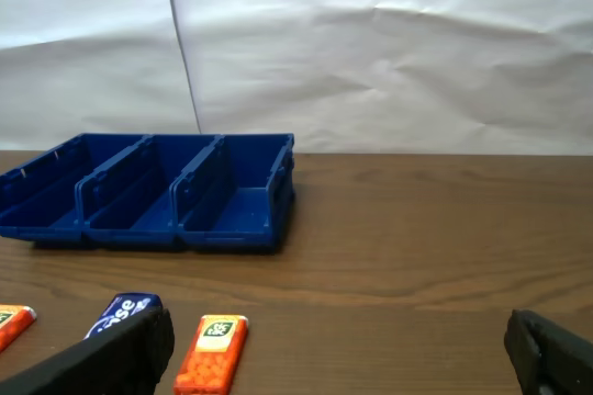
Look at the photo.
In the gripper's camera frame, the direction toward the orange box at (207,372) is down.
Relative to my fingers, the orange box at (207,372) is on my left.
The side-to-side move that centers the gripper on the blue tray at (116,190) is two hundred sixty millimetres left.
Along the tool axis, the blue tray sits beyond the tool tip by two hundred eighty-three millimetres.
